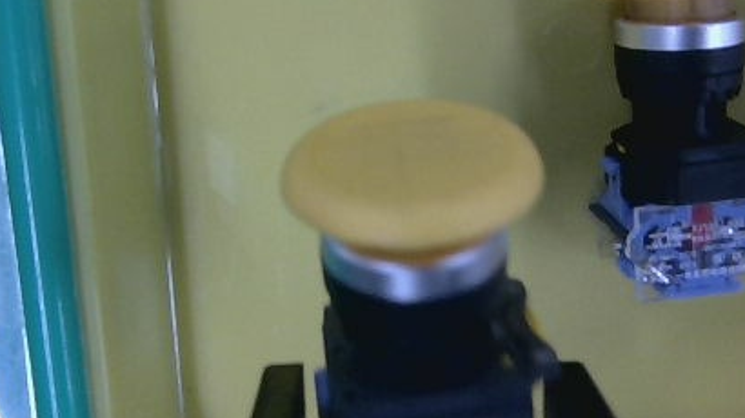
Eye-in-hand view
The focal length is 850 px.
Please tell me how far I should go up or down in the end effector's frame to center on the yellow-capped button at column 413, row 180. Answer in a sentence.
Moving 4.9 cm up aligns it.
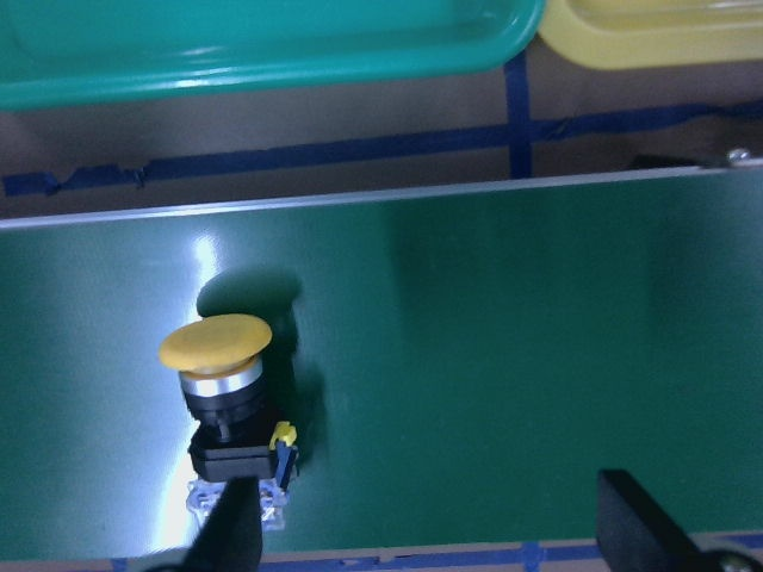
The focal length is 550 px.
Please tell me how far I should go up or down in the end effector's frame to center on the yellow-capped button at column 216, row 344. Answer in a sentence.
Moving 3.4 cm up aligns it.
